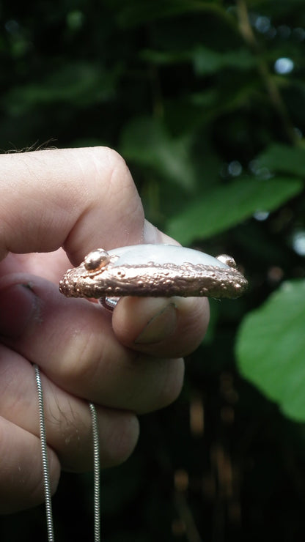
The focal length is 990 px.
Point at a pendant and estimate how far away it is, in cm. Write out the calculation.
Pixel: (153, 274)
Edges: (64, 275), (241, 274)
Size in pixels = sqrt((241 - 64)^2 + (275 - 274)^2) = 177 px
Physical size ≈ 4.0 cm
Depth = focal length * physical size / size in pixels = 990 * 4.0 / 177 = 22.4 cm
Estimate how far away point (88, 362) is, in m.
0.27
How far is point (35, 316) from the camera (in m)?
0.27
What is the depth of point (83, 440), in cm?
28.2
